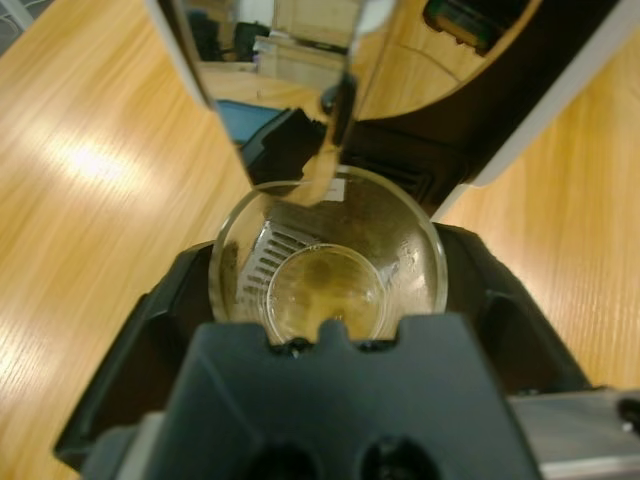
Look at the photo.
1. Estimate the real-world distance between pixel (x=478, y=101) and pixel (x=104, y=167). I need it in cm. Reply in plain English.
The real-world distance between pixel (x=478, y=101) and pixel (x=104, y=167) is approximately 26 cm.
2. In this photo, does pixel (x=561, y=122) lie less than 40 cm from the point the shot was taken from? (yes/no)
Yes
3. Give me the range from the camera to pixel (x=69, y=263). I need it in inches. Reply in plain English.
The distance between the lens and pixel (x=69, y=263) is 8 in.
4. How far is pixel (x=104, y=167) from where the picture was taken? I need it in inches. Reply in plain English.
Pixel (x=104, y=167) is at a depth of 9 in.
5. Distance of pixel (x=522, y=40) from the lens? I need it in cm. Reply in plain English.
Looking through the camera, pixel (x=522, y=40) is about 5 cm away.
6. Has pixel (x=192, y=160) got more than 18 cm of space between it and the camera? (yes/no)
Yes
